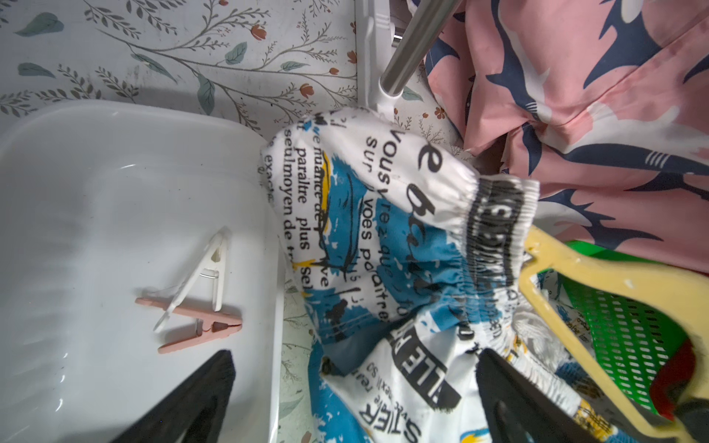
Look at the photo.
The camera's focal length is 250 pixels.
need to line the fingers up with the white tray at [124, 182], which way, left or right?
Left, as far as I can tell.

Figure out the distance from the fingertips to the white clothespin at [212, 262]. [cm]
Close to 16.1 centimetres.

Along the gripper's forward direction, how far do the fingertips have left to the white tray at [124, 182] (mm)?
134 millimetres in the pointing direction.

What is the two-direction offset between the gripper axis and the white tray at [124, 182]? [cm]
The gripper should go 19.0 centimetres to the left and 2.3 centimetres up.

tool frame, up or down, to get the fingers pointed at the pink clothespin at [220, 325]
It's down.

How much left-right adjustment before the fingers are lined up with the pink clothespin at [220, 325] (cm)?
11.1 centimetres to the left.

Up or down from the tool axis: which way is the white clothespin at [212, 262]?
Go down.

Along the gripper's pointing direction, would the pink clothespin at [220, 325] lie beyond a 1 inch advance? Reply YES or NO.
YES

